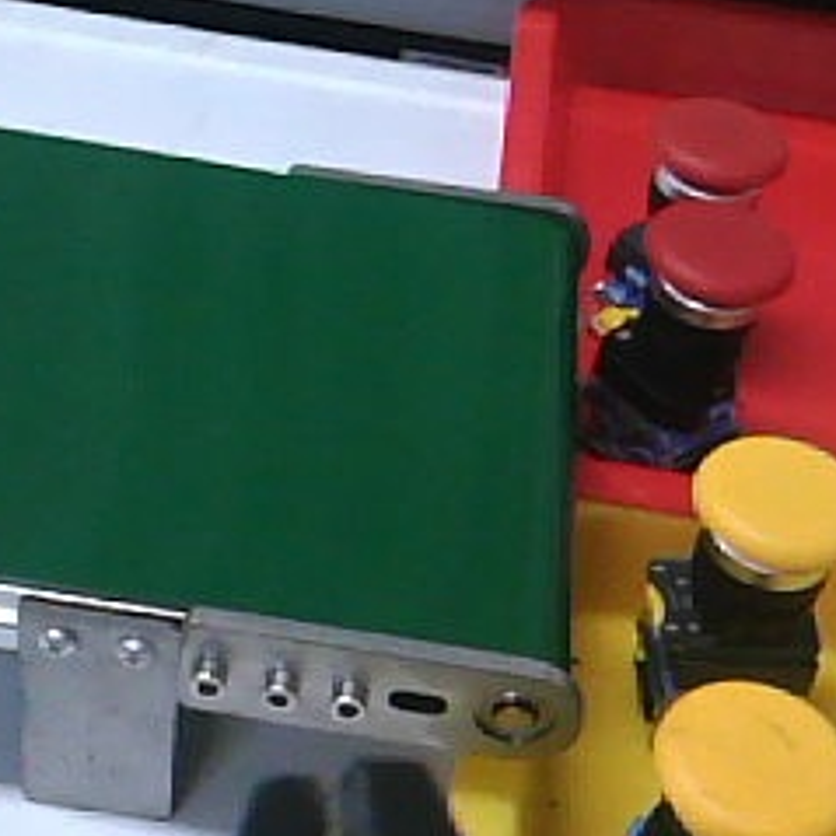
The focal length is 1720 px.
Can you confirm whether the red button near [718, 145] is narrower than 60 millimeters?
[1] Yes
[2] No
1
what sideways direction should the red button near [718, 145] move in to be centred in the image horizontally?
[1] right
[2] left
2
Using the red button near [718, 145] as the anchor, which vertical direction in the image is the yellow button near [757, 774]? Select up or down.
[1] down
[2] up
1
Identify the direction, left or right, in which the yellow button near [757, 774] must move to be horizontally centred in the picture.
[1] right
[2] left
2
